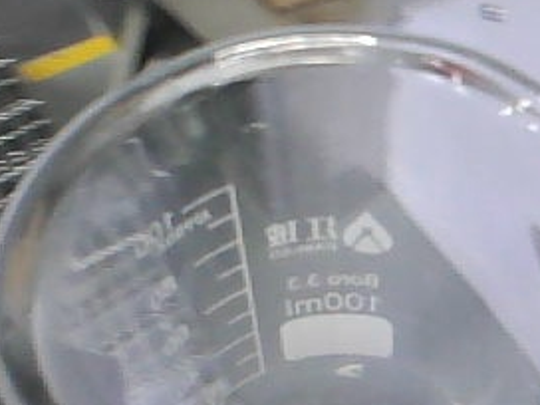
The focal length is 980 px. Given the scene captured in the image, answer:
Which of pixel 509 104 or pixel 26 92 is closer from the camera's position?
pixel 509 104

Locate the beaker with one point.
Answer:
(322, 318)

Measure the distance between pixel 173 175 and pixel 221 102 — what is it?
1.0 cm

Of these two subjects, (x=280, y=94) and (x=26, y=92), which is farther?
(x=26, y=92)

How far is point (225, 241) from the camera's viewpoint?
0.120m

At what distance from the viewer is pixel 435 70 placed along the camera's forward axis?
0.115 m

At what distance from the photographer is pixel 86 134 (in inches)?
4.30

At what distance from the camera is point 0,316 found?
0.317 ft

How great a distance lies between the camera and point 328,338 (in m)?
0.132

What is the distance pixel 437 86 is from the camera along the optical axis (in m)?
0.116

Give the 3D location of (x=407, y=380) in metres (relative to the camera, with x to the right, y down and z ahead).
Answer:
(0.018, 0.023, 0.129)

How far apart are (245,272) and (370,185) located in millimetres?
19

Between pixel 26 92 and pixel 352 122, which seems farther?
pixel 26 92

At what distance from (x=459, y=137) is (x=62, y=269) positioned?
48 mm

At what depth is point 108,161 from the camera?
0.362ft

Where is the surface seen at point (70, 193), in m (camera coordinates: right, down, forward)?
(-0.021, -0.001, 0.107)

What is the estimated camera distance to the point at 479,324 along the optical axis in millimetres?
124

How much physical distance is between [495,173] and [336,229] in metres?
0.021
